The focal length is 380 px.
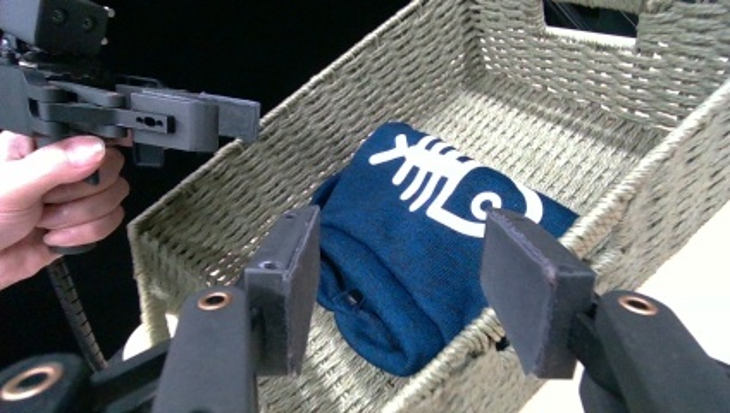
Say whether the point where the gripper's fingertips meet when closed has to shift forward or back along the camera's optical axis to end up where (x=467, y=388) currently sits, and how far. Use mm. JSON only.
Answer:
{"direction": "forward", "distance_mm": 52}

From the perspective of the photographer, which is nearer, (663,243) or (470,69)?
(663,243)

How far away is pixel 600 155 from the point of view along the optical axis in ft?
1.00

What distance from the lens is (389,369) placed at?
215 millimetres

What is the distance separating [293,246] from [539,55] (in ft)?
1.17

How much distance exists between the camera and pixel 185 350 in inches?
2.20

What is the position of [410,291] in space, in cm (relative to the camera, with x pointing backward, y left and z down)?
(-24.0, -3.0, 5.5)

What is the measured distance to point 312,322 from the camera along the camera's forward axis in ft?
1.04

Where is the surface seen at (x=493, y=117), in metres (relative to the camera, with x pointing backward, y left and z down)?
(-0.379, -0.131, -0.090)

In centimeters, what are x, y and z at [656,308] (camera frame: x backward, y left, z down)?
(-6.5, -5.1, 1.8)

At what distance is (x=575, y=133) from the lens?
32.7cm

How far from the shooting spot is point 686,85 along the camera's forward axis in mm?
257

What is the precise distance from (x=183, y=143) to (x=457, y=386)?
0.555ft

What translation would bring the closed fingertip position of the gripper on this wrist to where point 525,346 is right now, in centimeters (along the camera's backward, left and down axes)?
(3.3, -2.6, 2.4)

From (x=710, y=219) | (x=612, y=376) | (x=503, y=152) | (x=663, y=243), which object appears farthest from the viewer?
(x=503, y=152)

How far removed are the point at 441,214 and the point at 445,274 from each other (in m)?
0.05

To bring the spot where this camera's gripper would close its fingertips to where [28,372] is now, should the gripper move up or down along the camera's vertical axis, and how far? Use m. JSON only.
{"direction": "down", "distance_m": 0.018}

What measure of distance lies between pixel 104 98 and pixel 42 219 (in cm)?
10.4

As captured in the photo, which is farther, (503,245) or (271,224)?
(271,224)

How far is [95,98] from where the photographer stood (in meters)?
0.18

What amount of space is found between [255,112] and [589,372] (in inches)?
8.62

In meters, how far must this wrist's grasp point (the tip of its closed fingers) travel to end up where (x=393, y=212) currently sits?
0.18

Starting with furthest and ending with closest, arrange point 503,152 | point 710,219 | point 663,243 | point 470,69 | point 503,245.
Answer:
point 470,69, point 503,152, point 710,219, point 663,243, point 503,245

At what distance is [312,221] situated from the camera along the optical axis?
0.09 m

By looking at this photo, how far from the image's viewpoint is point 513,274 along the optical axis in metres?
0.09

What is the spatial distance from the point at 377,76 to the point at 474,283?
0.22 meters

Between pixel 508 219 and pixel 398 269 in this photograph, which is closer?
pixel 508 219
